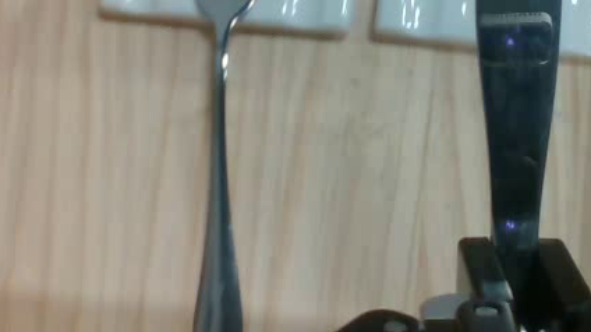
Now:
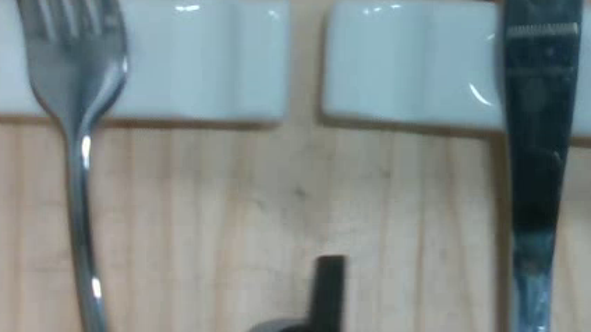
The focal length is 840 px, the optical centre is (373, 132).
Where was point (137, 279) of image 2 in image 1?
[244, 130]
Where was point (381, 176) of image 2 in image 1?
[406, 74]
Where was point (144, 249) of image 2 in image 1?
[251, 111]
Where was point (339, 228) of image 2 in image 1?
[377, 106]
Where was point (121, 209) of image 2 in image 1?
[239, 85]
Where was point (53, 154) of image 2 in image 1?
[199, 48]
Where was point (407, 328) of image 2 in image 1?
[417, 172]
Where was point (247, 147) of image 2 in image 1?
[323, 50]
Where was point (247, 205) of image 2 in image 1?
[319, 87]
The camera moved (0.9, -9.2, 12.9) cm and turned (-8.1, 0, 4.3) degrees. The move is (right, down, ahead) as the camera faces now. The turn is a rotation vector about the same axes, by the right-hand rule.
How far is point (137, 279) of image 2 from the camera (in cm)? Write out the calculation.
Same point in image 1: (244, 130)
Lens distortion: small
Corrected for the turn = (244, 130) rotated by (8.1, 0, -4.3) degrees = (238, 20)
Parallax in y = 20 - 279 = -259 px
Pixels from centre = 20 - 132 = -112 px
Depth = (focal length * move down - pixels from centre * move ahead) / parallax = (840 * (-9.2) - (-112) * 12.9) / (-259) = (-7728 - (-1444.8)) / (-259) = -6283.2 / (-259) = 24.3 cm
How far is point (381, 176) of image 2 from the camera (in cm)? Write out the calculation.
Same point in image 1: (406, 74)
Lens distortion: small
Corrected for the turn = (406, 74) rotated by (8.1, 0, -4.3) degrees = (398, -50)
Parallax in y = -50 - 176 = -226 px
Pixels from centre = -50 - 132 = -182 px
Depth = (focal length * move down - pixels from centre * move ahead) / parallax = (840 * (-9.2) - (-182) * 12.9) / (-226) = (-7728 - (-2347.8)) / (-226) = -5380.2 / (-226) = 23.8 cm
